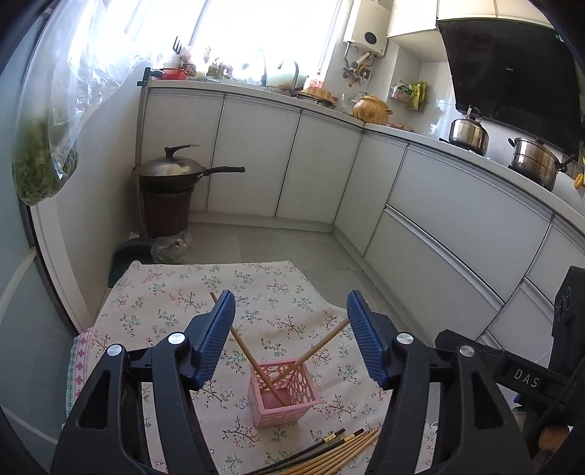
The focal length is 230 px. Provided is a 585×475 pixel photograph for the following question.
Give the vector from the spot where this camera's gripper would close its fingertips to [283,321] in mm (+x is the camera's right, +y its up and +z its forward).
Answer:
(-19, -137, 319)

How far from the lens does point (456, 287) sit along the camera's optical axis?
2.099 feet

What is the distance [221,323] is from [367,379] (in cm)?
40.0

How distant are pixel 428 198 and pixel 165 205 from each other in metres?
1.088

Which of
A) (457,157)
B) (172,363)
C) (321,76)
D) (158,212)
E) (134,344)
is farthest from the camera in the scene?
(321,76)

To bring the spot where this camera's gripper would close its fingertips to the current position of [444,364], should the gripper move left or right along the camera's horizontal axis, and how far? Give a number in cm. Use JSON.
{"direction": "right", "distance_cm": 6.3}

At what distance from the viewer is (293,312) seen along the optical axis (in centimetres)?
47.9

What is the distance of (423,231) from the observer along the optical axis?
81.6cm

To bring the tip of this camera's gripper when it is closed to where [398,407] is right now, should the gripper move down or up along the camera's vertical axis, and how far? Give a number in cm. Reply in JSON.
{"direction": "down", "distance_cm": 1.8}

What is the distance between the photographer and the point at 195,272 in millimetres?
501

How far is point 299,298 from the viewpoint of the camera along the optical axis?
0.527 m

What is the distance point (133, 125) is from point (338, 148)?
1.091 metres

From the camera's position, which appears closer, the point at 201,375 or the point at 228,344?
the point at 201,375

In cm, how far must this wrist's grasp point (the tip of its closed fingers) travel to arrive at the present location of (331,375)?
32.7

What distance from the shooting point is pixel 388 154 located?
3.317ft

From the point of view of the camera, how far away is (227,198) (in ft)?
3.930

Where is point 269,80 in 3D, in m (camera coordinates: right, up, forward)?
(-0.151, 1.053, 1.233)

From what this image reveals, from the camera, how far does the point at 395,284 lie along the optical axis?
94.7cm

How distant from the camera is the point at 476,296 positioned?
0.556 metres

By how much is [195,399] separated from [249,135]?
3.613 ft

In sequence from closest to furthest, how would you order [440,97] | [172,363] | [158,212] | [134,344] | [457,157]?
[172,363] → [134,344] → [457,157] → [158,212] → [440,97]

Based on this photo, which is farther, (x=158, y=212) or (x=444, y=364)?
(x=158, y=212)

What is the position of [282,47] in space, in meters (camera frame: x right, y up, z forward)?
(-0.073, 1.467, 1.262)

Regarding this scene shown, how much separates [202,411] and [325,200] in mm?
1288

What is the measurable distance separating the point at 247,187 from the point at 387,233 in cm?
77.0

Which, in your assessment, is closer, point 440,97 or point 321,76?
point 440,97

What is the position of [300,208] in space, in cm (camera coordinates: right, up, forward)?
(4.9, 18.7, 136.6)
